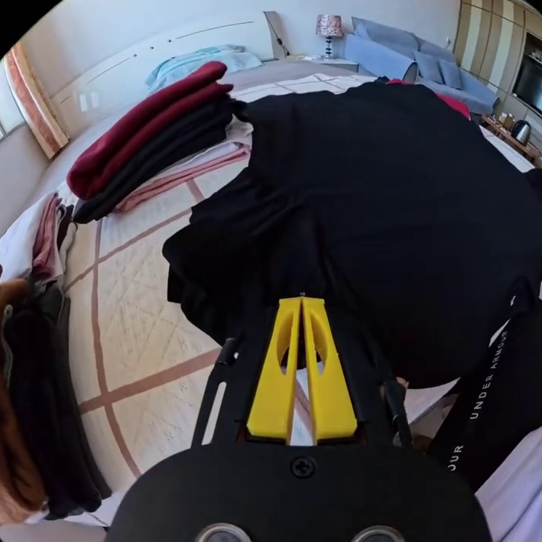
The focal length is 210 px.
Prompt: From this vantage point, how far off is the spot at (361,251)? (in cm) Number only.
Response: 20.6

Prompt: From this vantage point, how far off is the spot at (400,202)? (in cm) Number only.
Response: 23.8

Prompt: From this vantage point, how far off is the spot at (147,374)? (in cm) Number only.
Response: 17.5

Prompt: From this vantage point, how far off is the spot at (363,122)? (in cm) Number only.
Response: 38.1

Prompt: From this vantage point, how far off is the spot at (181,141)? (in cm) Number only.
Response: 28.4

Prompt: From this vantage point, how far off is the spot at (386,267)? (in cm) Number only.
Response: 19.6

